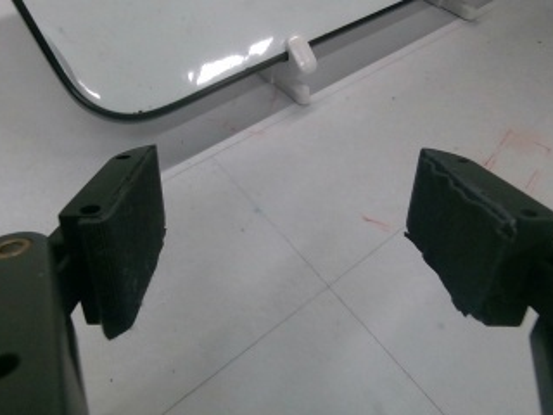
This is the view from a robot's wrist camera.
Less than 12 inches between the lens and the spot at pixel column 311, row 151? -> yes
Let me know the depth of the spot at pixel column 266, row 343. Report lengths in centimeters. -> Somewhere near 14.8 centimeters.
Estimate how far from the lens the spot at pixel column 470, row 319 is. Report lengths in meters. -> The depth is 0.159 meters.
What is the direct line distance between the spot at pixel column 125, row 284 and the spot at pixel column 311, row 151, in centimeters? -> roughly 14.7 centimeters
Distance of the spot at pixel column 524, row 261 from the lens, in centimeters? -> That's 7.8 centimeters.
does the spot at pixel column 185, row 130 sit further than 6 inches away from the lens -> yes
